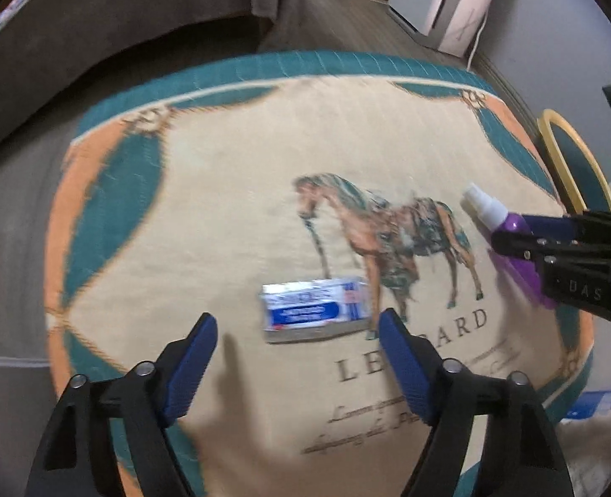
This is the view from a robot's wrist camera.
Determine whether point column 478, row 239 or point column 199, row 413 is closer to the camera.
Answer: Between point column 478, row 239 and point column 199, row 413, the one closer to the camera is point column 199, row 413.
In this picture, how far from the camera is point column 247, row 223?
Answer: The estimated depth of point column 247, row 223 from the camera is 15.3 cm.
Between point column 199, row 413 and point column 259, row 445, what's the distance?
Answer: Going straight from point column 199, row 413 to point column 259, row 445 covers 3.8 cm.
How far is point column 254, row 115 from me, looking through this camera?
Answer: The image puts point column 254, row 115 at a depth of 17.6 cm.
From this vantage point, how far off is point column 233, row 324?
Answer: From where the picture was taken, point column 233, row 324 is about 13.3 cm away.
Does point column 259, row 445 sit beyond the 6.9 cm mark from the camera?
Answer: Yes.
